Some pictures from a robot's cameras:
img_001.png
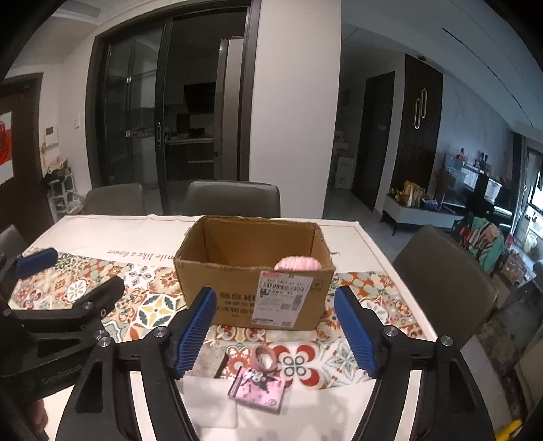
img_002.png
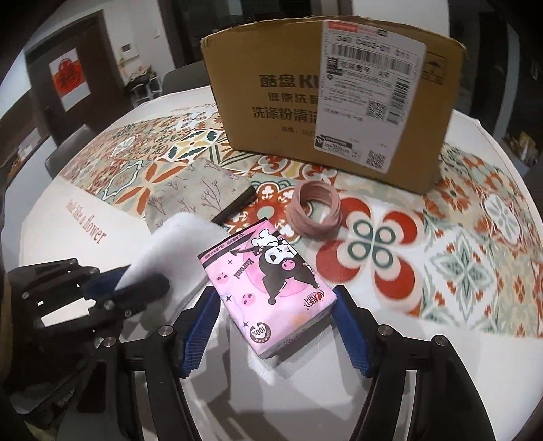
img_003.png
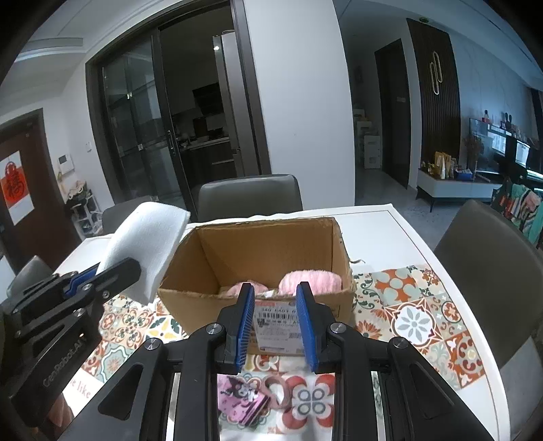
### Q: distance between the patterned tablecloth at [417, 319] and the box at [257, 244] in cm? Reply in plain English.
Somewhere around 30.5 centimeters.

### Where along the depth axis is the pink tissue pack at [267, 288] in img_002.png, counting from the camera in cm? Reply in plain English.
Maybe 10.3 centimeters.

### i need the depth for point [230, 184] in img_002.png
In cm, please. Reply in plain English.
That's 18.7 centimeters.

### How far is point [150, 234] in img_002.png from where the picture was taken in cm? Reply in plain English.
18.2 centimeters.

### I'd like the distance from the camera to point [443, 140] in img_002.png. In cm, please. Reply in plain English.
It's about 11.3 centimeters away.

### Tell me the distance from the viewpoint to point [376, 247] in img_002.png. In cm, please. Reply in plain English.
Somewhere near 14.3 centimeters.

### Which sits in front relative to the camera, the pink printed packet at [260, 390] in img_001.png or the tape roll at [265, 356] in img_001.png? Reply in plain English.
The pink printed packet, by the look of it.

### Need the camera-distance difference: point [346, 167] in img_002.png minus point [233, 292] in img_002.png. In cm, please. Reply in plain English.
8.4 centimeters.

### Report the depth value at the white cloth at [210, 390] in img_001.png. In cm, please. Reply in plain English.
23.7 centimeters.

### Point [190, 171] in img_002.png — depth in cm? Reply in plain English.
Depth: 19.5 centimeters.

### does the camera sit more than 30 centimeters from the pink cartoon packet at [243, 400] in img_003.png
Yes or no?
no

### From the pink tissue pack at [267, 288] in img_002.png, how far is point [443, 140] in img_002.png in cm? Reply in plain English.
Straight line: 17.1 centimeters.

